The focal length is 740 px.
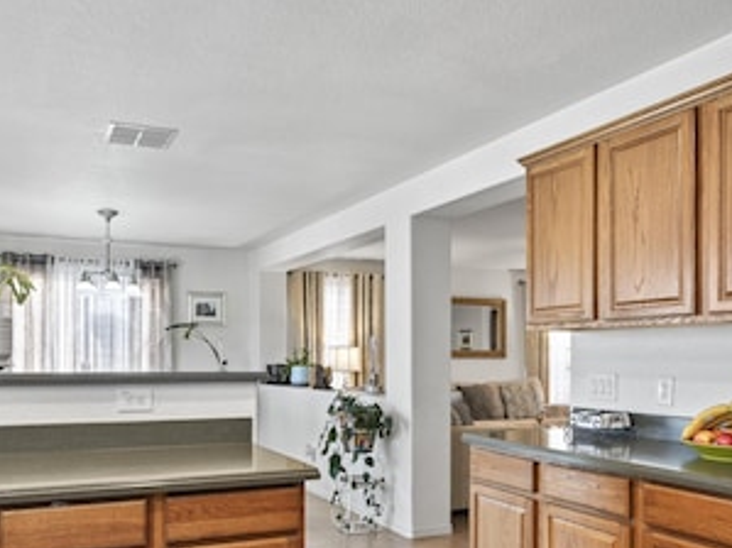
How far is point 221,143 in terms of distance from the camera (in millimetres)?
4215

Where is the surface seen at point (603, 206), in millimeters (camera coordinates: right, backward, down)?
(926, -3000, -252)

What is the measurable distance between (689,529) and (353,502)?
3.59 metres

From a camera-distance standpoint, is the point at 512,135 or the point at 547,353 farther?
the point at 547,353

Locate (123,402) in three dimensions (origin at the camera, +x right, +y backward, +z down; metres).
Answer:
(-0.85, -2.51, 0.45)

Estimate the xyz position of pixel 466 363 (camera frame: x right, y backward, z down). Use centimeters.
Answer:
(120, -901, 111)

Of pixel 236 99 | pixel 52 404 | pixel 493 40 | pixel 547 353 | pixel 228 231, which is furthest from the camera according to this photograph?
pixel 547 353

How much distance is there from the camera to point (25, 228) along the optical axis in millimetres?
6821

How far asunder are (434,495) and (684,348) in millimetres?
2358

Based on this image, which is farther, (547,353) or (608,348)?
(547,353)

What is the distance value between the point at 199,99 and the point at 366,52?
0.92m

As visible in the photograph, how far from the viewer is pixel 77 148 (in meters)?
4.25

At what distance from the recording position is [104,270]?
7484mm

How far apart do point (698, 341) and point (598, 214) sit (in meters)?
0.64

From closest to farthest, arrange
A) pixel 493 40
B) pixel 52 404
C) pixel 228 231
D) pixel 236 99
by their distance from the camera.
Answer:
pixel 52 404, pixel 493 40, pixel 236 99, pixel 228 231

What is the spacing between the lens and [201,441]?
2.60 m

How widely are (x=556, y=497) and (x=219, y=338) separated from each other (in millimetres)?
5831

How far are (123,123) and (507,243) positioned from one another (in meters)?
4.57

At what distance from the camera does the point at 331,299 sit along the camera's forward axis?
8701 millimetres

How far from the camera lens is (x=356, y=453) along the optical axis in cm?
517

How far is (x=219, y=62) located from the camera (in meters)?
3.08

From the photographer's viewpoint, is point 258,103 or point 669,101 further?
point 258,103

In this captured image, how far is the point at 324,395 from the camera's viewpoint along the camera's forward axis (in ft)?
19.4
